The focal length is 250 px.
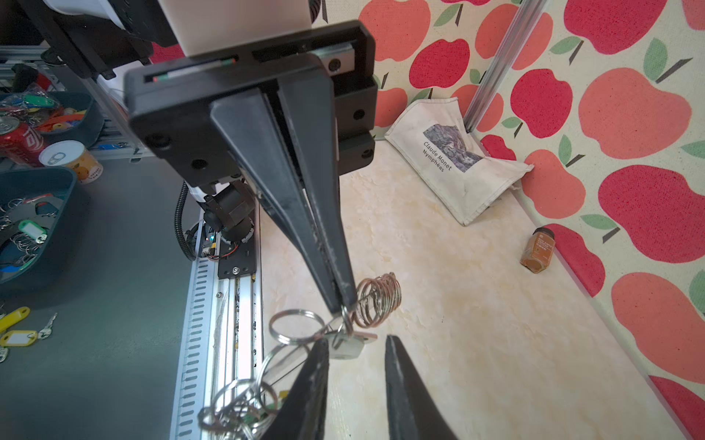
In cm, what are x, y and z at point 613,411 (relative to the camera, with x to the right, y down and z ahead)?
(46.6, 34.3, 44.8)

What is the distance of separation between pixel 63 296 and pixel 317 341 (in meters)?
0.63

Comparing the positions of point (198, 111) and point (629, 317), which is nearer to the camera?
point (198, 111)

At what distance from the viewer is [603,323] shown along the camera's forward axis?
1.769 feet

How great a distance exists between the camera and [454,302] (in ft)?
1.72

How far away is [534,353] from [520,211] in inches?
13.78

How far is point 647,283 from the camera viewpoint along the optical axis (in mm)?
497

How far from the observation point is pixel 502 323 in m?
0.51

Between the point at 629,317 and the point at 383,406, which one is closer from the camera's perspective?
the point at 383,406

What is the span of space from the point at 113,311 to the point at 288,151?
571mm

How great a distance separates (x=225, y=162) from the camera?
0.12 metres

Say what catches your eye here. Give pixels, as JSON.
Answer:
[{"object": "keys", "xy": [346, 349]}, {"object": "split ring", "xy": [346, 316]}]

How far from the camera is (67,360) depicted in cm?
39.7

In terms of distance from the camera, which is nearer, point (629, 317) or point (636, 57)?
point (636, 57)

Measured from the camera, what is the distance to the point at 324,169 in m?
0.09

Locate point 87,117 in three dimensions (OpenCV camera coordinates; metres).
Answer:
(-0.677, -0.217, 0.621)

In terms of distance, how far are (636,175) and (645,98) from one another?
5.40 inches

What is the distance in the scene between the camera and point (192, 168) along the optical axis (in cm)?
11.2
